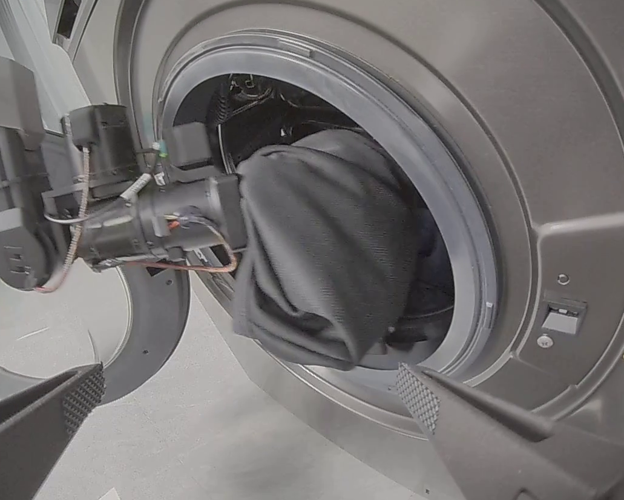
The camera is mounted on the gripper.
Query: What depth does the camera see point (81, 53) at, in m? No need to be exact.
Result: 0.26 m
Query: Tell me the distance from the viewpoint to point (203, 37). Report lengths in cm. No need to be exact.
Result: 17 cm
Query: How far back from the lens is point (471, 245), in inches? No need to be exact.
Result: 6 in
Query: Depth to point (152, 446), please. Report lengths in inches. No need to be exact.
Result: 24 in
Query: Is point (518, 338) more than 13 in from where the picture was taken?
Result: No
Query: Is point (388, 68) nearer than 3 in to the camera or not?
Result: No
